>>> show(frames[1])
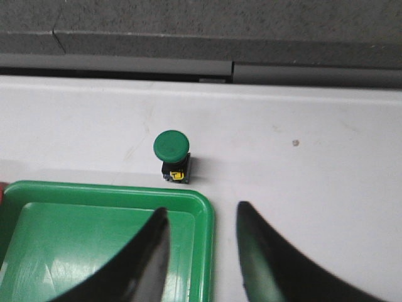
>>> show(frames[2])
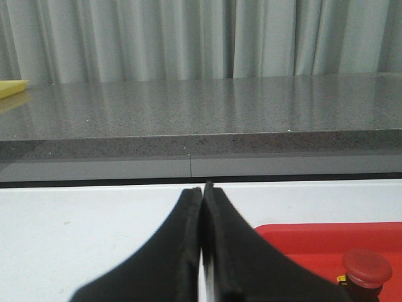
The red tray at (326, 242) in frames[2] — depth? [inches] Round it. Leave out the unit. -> 15
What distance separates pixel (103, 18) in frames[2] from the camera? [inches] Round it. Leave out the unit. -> 42
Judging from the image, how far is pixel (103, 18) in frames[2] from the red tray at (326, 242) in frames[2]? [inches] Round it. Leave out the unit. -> 40
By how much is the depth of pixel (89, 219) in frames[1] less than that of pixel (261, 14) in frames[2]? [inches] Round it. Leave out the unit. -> 27
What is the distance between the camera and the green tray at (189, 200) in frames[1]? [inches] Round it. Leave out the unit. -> 14
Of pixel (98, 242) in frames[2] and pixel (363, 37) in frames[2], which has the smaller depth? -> pixel (98, 242) in frames[2]
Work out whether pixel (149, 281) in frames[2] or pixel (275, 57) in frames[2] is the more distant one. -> pixel (275, 57) in frames[2]
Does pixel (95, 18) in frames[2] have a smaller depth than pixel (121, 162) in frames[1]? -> No.
